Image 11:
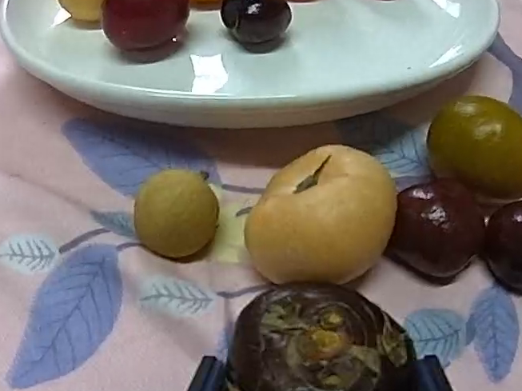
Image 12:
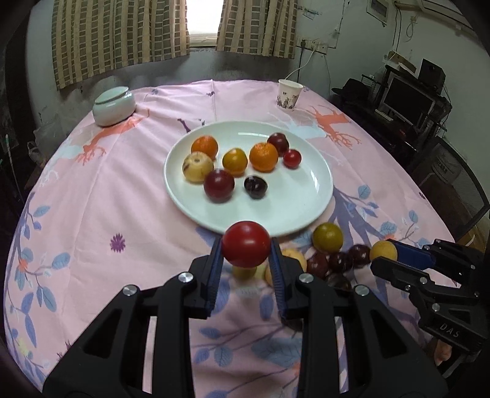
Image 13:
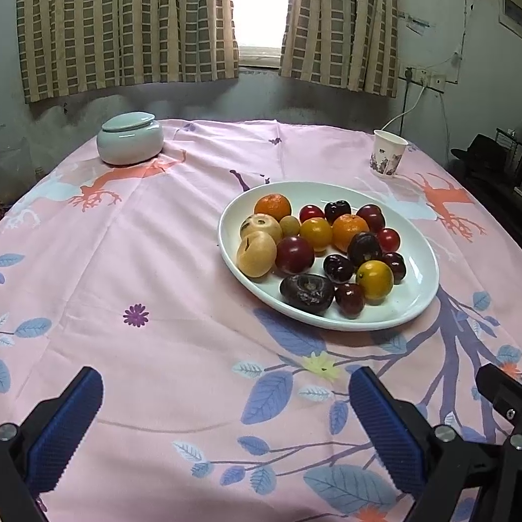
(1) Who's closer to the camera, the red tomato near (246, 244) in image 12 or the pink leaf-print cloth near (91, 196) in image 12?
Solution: Comparing how far the red tomato near (246, 244) in image 12 and the pink leaf-print cloth near (91, 196) in image 12 are from the camera, the nearer is the red tomato.
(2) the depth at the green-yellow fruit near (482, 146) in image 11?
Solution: Looking through the camera, the green-yellow fruit near (482, 146) in image 11 is about 15.6 cm away.
